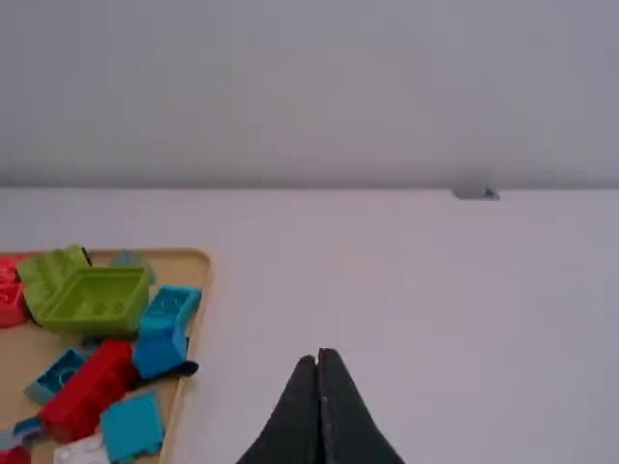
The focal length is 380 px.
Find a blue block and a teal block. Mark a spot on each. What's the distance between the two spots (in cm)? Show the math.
Blue block: pixel (160, 333), depth ≈ 29.8 cm
Teal block: pixel (132, 427), depth ≈ 23.8 cm
Offset across the image ≈ 4.6 cm
Depth offset = 29.8 − 23.8 = 6.0 cm
Straight-line distance = √(offset across the image² + depth offset²) = √(4.6² + 6.0²) = 7.6 cm
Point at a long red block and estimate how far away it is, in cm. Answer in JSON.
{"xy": [93, 391], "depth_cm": 25.2}
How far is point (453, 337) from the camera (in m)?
0.334
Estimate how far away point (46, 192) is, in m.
0.542
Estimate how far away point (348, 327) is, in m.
0.343
